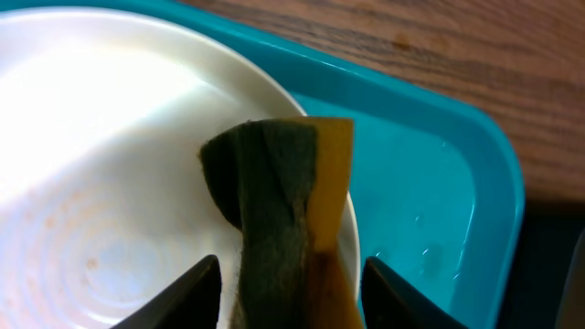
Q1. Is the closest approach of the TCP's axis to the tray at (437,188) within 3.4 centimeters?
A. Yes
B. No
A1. B

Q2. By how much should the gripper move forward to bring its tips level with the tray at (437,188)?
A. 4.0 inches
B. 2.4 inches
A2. B

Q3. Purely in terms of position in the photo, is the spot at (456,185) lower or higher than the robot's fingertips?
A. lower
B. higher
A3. B

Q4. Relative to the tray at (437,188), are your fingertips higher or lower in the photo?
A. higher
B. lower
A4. B

